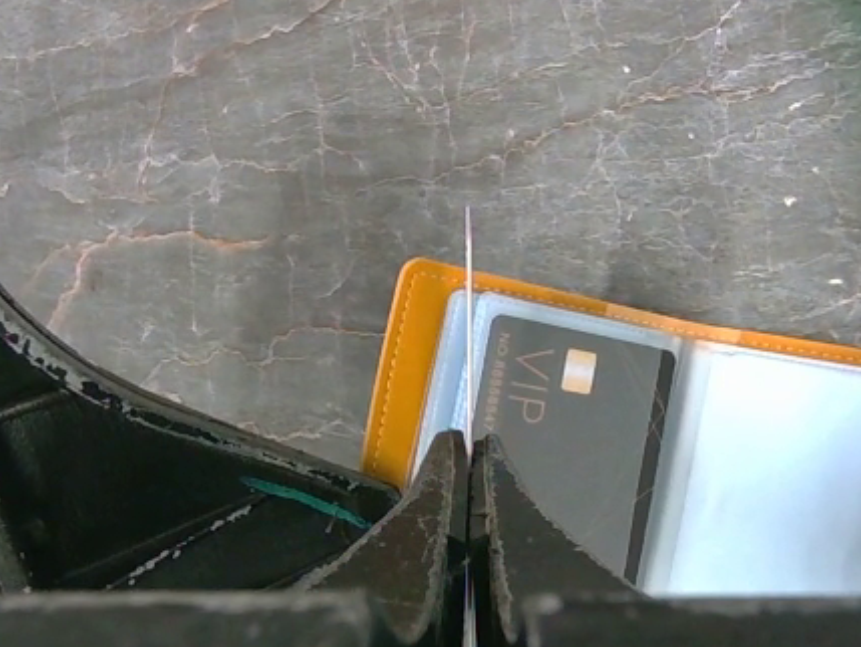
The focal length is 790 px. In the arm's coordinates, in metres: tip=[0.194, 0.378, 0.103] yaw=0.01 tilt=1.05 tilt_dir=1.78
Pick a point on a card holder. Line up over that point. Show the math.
Card holder: pixel (811, 459)
Where the gripper would land: (548, 456)
Offset right in the picture: about 0.066 m
Offset up in the picture: about -0.001 m
Picture right, in the arm's axes = (cos(yaw), sin(yaw)) = (cos(0.01), sin(0.01)) = (1.000, 0.010)
Picture up, in the arm's axes = (-sin(yaw), cos(yaw)) = (-0.010, 1.000)
Move = offset right * picture right + offset up * picture up = 0.066 * (1.000, 0.010) + (-0.001) * (-0.010, 1.000) = (0.066, 0.000) m
New position = tip + move = (0.194, 0.378) + (0.066, 0.000) = (0.260, 0.378) m
Distance to move = sqrt(0.066^2 + 0.000^2) = 0.066 m
Lined up before moving (within 0.02 m)? 0.066 >= 0.02, so no
